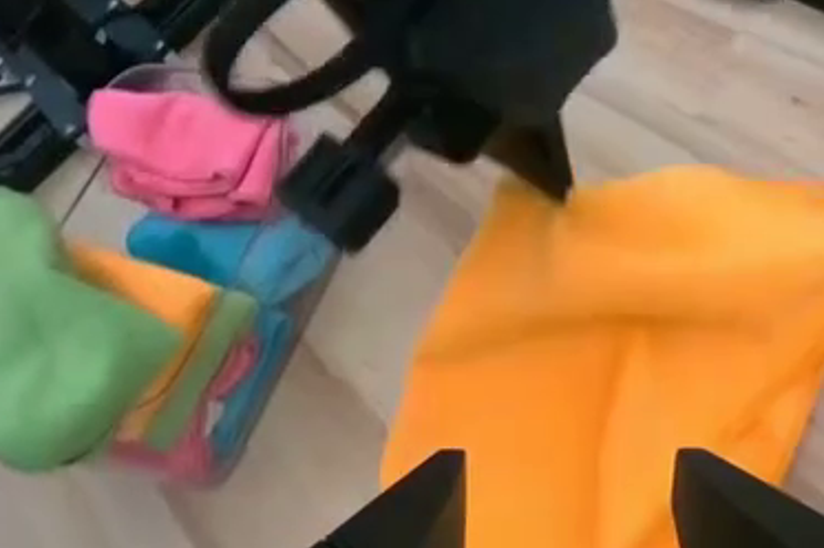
Operator: How much does the wrist need to advance for the fingertips to be even with the green towel at (x=25, y=356), in centimetres?
Robot: 25.5
Operator: How much does the wrist need to advance for the fingertips to be even with the orange towel at (x=648, y=308), in centimetres?
Robot: 25.9
Operator: How much does the wrist need to advance for the fingertips to be even with the fabric at (x=261, y=259), in centimetres?
Robot: 35.3
Operator: How much does the wrist need to advance for the fingertips to be even with the pink microfiber towel at (x=197, y=157), in centimetres?
Robot: 35.8
Operator: Is the green towel at (x=25, y=356) leftwards compared to the claw? Yes or no?
Robot: yes
Operator: For alignment with the orange towel at (x=648, y=308), what lateral step should the arm take, in centimetres?
Robot: right: 5.8
Operator: Gripper needs to go left or right to reach the fabric at (x=261, y=259)?
Robot: left
Operator: left or right of the jaws: the pink microfiber towel at (x=197, y=157)
Robot: left
